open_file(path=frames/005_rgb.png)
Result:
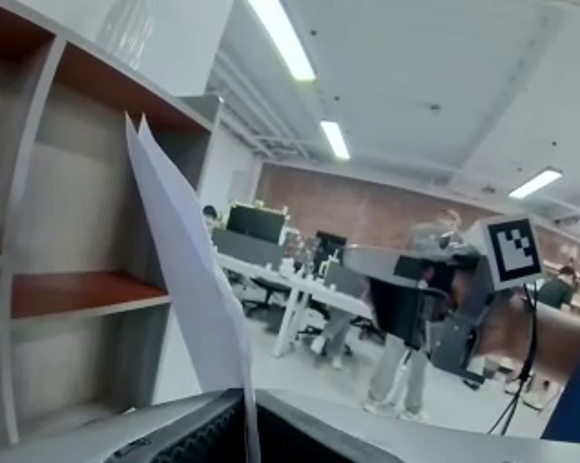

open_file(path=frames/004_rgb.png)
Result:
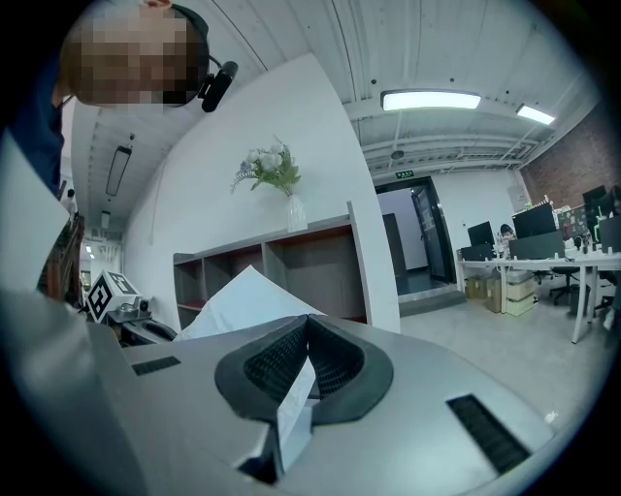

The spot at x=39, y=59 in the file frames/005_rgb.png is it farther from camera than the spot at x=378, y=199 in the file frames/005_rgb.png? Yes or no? no
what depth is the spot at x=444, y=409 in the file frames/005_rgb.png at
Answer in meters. The spot at x=444, y=409 in the file frames/005_rgb.png is at a depth of 2.24 meters.
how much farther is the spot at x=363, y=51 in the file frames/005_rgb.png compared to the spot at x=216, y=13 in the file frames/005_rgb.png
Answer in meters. Taking the spot at x=216, y=13 in the file frames/005_rgb.png as the reference, the spot at x=363, y=51 in the file frames/005_rgb.png is farther away by 1.77 meters.
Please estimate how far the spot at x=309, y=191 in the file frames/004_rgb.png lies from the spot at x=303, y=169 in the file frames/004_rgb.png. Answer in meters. The distance from the spot at x=309, y=191 in the file frames/004_rgb.png to the spot at x=303, y=169 in the file frames/004_rgb.png is 0.10 meters.
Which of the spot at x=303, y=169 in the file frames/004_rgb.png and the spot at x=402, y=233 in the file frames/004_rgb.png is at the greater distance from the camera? Between the spot at x=402, y=233 in the file frames/004_rgb.png and the spot at x=303, y=169 in the file frames/004_rgb.png, the one that lies farther from the camera is the spot at x=402, y=233 in the file frames/004_rgb.png.
